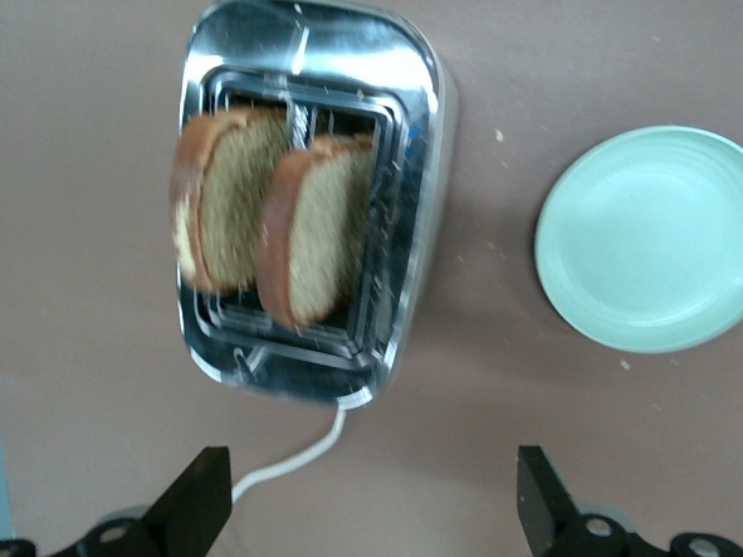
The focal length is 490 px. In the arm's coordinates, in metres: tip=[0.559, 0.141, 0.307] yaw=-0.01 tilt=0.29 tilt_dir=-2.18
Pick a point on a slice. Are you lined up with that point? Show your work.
Slice: at (230, 150)
Going straight down, the gripper lands at: (449, 231)
Error right in the image ≈ -0.100 m
Error up in the image ≈ 0.093 m
Image right, in the arm's axes = (cos(yaw), sin(yaw)) = (cos(-0.01), sin(-0.01)) = (1.000, -0.010)
Image up, in the arm's axes = (-sin(yaw), cos(yaw)) = (0.010, 1.000)
Move = error right * image right + error up * image up = -0.100 * (1.000, -0.010) + 0.093 * (0.010, 1.000) = (-0.099, 0.094) m
New position = tip + move = (0.559, 0.141) + (-0.099, 0.094) = (0.460, 0.235) m
Length of the move = sqrt((-0.099)^2 + 0.094^2) = 0.137 m
Lined up (within 0.02 m)? 0.137 >= 0.02, so no
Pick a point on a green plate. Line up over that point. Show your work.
Green plate: at (660, 244)
Going straight down, the gripper lands at: (449, 231)
Error right in the image ≈ 0.188 m
Error up in the image ≈ -0.007 m
Image right, in the arm's axes = (cos(yaw), sin(yaw)) = (cos(-0.01), sin(-0.01)) = (1.000, -0.010)
Image up, in the arm's axes = (-sin(yaw), cos(yaw)) = (0.010, 1.000)
Move = error right * image right + error up * image up = 0.188 * (1.000, -0.010) + (-0.007) * (0.010, 1.000) = (0.188, -0.009) m
New position = tip + move = (0.559, 0.141) + (0.188, -0.009) = (0.747, 0.132) m
Length of the move = sqrt(0.188^2 + (-0.009)^2) = 0.188 m
Already lined up (within 0.02 m)? 0.188 >= 0.02, so no
